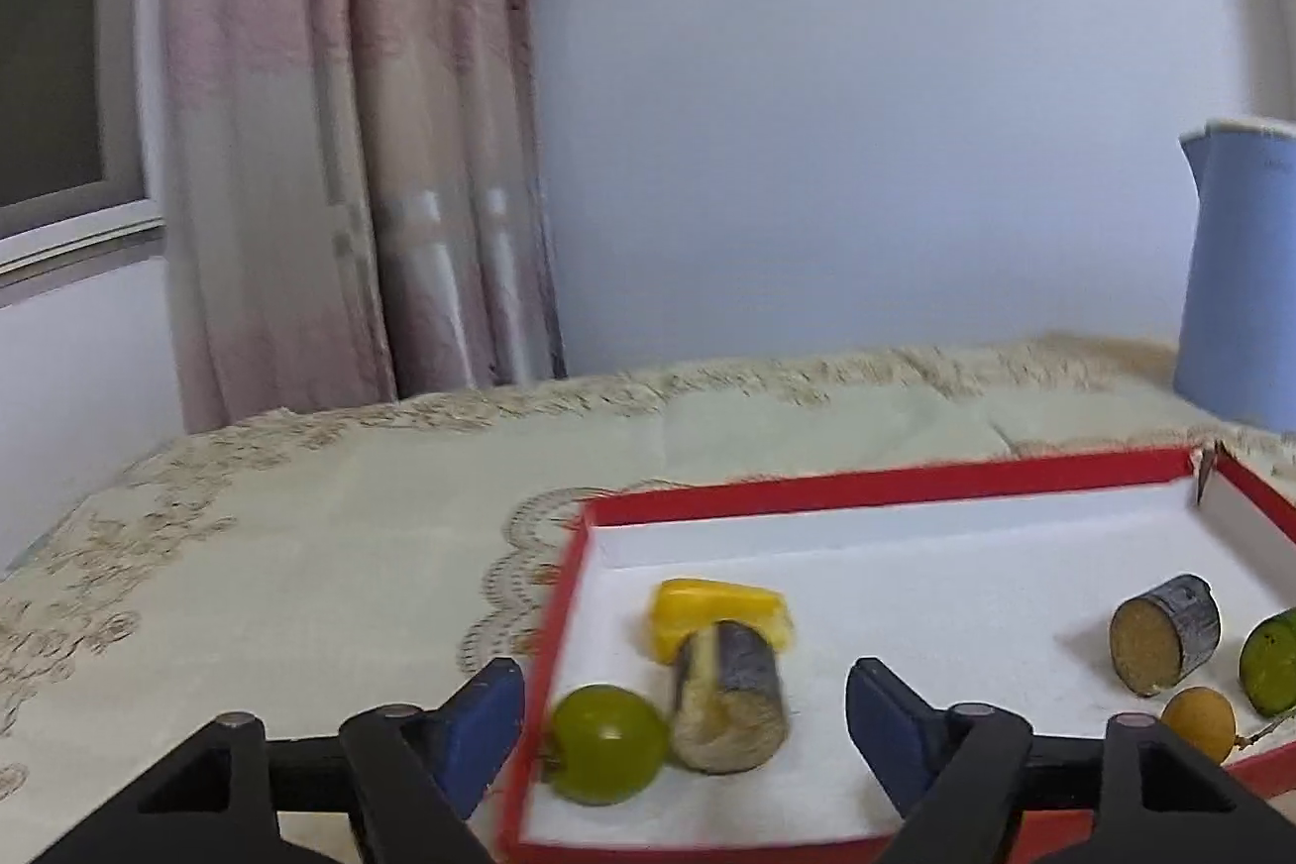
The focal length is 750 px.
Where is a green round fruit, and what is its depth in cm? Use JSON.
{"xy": [607, 736], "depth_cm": 19.1}
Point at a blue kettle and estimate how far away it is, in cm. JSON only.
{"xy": [1268, 343], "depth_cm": 41.2}
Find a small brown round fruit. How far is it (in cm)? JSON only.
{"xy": [1202, 718], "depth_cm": 17.6}
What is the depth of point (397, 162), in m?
0.77
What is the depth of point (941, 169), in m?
1.00
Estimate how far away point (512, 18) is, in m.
1.02
